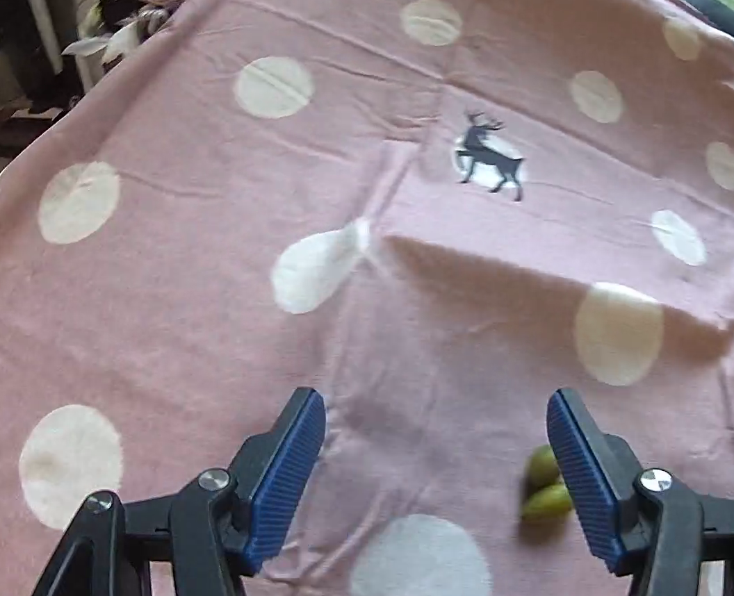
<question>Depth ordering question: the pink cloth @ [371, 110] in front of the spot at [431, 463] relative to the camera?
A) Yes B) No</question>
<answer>B)</answer>
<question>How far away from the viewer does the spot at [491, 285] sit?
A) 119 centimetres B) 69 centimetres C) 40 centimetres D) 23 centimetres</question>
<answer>D)</answer>
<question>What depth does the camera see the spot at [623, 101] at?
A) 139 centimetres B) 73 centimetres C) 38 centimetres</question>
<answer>C)</answer>
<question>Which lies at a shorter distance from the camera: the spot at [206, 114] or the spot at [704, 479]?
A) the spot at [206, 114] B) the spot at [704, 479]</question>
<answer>B)</answer>
